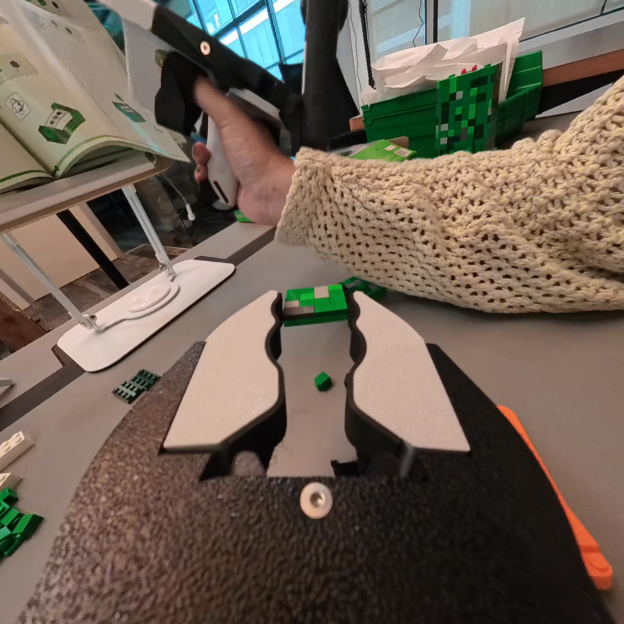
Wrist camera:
Operator: Say whether the point at column 268, row 29 sits closer to the lens than the point at column 30, row 302 does.
Robot: no
Operator: Need to know the nearer one: the point at column 490, row 277 or the point at column 316, row 463.
Robot: the point at column 316, row 463
Operator: How far away from the viewer does the point at column 51, row 538 sit? No need to be exact.
Robot: roughly 17 cm
Operator: How much distance separates the camera from the point at column 168, row 277? No need to be exact.
Robot: roughly 44 cm
Operator: Report the depth value at the point at column 404, row 564. No need to be exact.
Robot: roughly 4 cm
Operator: Roughly how far is the point at column 490, row 277 from the point at column 404, row 564 in the actual scene? No need to be exact.
Robot: roughly 19 cm
